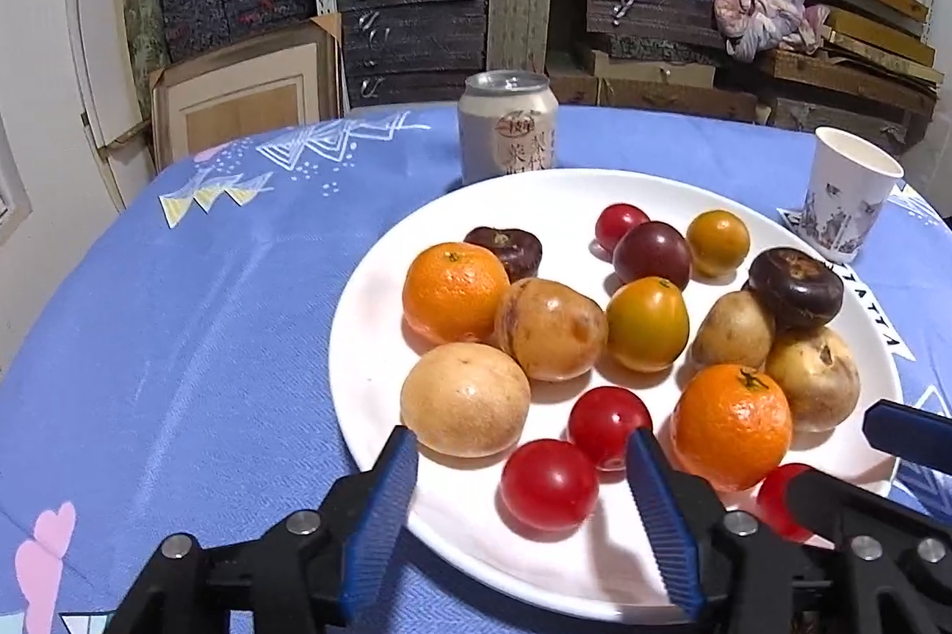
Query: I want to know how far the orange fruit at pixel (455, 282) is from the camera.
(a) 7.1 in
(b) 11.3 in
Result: a
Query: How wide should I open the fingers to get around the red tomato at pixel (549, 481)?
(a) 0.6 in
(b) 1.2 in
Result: b
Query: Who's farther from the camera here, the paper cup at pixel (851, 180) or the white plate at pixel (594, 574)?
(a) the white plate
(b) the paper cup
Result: b
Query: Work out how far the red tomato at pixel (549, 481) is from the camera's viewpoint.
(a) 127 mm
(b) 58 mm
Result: a
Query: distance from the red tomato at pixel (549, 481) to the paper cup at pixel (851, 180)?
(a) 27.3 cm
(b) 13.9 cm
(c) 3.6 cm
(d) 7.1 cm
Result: a
